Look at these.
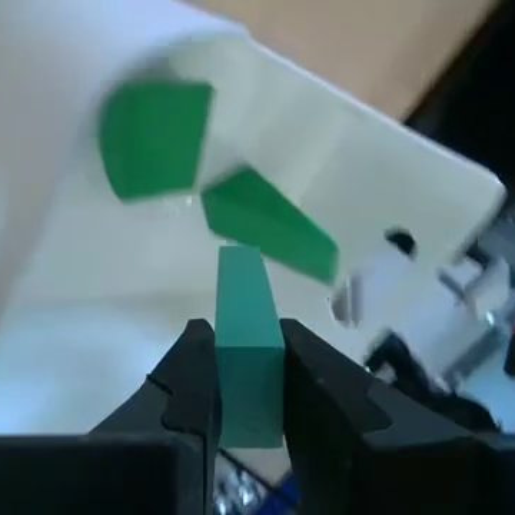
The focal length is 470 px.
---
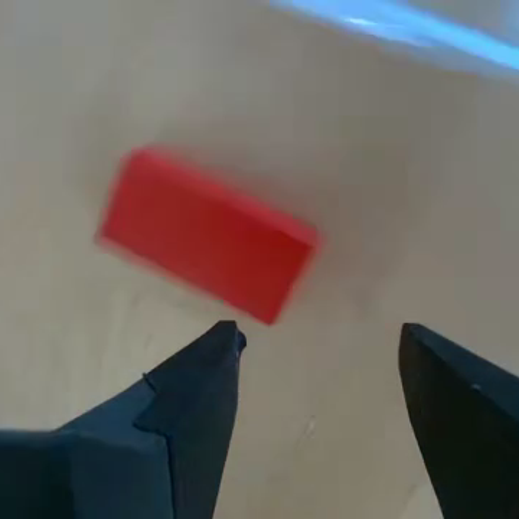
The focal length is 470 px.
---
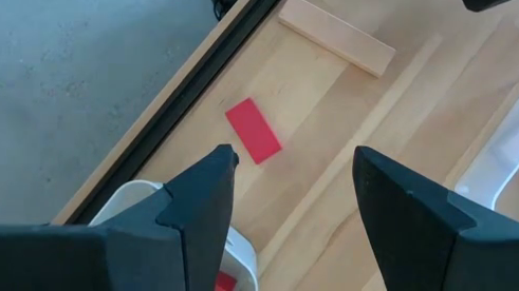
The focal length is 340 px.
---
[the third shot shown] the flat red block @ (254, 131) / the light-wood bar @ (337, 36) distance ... 0.128 m.
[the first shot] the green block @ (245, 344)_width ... 0.013 m.
